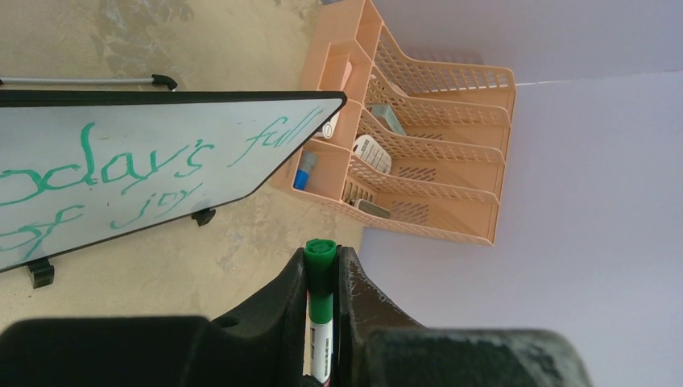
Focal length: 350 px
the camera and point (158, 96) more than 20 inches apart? no
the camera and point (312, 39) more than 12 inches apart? yes
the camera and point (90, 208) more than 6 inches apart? yes
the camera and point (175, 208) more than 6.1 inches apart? yes
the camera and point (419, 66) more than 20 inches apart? yes
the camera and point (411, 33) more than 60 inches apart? no
